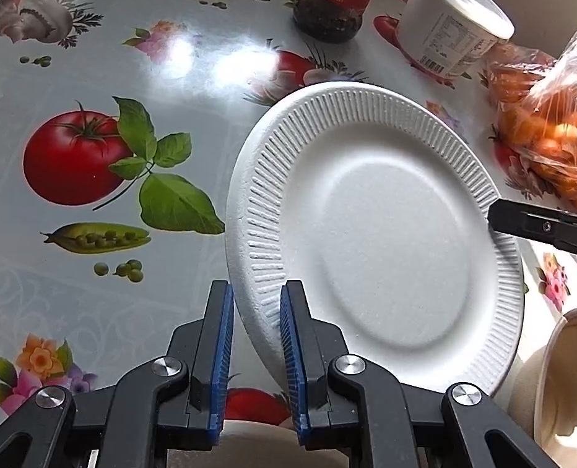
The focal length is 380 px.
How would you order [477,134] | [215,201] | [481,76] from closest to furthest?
1. [215,201]
2. [477,134]
3. [481,76]

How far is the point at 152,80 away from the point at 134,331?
0.17 metres

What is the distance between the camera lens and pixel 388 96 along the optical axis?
184 mm

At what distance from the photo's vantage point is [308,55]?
29.7 cm

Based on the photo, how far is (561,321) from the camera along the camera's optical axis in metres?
0.19

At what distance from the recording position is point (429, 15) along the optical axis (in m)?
0.30

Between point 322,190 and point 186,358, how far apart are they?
0.10 metres

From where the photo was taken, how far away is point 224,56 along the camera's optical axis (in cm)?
26.5

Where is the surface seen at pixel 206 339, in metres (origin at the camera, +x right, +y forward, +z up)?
(-0.020, 0.091, -0.027)

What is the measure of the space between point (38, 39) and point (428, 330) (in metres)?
0.32

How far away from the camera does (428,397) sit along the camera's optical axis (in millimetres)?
76

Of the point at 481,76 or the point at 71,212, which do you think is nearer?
the point at 71,212

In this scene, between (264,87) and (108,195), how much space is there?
0.454 ft

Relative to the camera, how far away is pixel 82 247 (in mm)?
177

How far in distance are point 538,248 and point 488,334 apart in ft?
0.61

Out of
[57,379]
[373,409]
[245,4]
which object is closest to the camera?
[373,409]

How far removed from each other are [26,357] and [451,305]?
206 mm

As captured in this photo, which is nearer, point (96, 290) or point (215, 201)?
point (96, 290)

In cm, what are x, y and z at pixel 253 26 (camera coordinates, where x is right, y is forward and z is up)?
(-2.8, 29.3, 17.9)

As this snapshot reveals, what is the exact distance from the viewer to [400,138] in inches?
7.45

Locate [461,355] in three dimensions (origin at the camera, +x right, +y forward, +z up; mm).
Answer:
(82, 159, -58)

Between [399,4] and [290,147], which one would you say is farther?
[399,4]

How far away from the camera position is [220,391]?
78 millimetres
